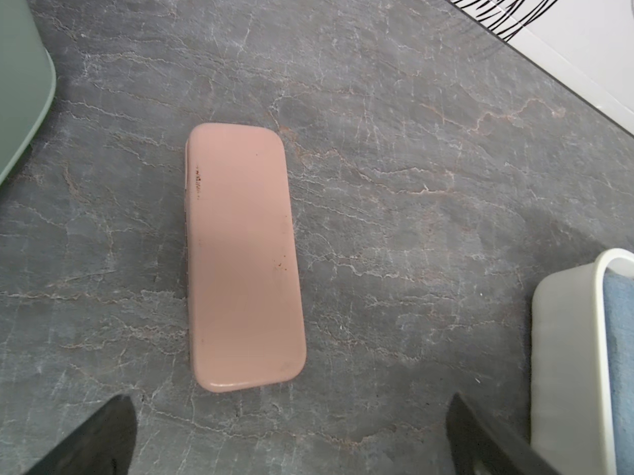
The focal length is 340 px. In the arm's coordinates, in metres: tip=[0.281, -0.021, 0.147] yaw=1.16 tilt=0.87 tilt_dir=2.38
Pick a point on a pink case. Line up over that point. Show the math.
Pink case: pixel (247, 338)
Going straight down, the gripper lands at: (218, 373)
Offset right in the picture ≈ 0.015 m
Offset up in the picture ≈ 0.018 m
Picture right, in the arm's axes = (cos(yaw), sin(yaw)) = (cos(1.16), sin(1.16)) = (0.399, 0.917)
Picture up, in the arm's axes = (-sin(yaw), cos(yaw)) = (-0.917, 0.399)
Move = offset right · picture right + offset up · picture up = 0.015 · (0.399, 0.917) + 0.018 · (-0.917, 0.399) = (-0.011, 0.021) m
Target = tip + move = (0.281, -0.021) + (-0.011, 0.021) = (0.270, 0.000) m
Length of the move = √((-0.011)² + 0.021²) = 0.024 m
Lined up already (within 0.02 m)? 0.024 ≥ 0.02, so no
